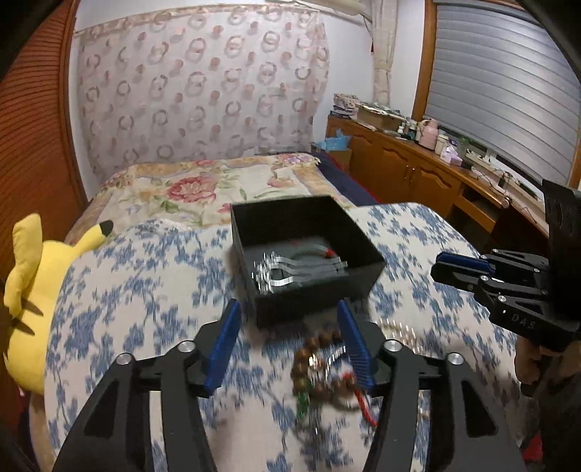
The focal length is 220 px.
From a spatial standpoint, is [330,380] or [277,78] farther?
[277,78]

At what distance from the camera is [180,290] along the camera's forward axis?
0.22 meters

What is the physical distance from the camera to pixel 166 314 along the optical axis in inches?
7.59

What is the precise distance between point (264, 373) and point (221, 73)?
2063mm

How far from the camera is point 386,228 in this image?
34.4 centimetres

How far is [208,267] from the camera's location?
24.8 cm

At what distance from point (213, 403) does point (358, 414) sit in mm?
119

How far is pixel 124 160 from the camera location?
1.49m

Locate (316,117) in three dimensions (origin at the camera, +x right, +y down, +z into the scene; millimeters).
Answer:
(264, -1303, 1983)

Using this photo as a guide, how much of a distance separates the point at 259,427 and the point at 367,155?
189.2 centimetres

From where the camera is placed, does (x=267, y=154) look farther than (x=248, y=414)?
Yes

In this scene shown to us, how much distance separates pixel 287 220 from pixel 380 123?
166.5 centimetres

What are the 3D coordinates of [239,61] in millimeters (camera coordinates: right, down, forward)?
(-428, -1572, 1371)

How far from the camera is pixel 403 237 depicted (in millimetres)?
332

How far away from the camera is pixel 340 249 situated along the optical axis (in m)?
0.27

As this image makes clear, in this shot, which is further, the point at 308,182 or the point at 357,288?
the point at 308,182

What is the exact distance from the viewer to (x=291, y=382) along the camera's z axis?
162 mm

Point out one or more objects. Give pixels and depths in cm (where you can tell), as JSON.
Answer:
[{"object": "silver necklace", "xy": [291, 270]}, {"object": "brown bead bracelet", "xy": [320, 366]}, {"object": "flowered bedspread", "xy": [225, 192], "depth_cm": 97.1}, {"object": "yellow plush toy", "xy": [33, 297]}, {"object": "black open box", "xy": [320, 301], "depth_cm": 19.9}]
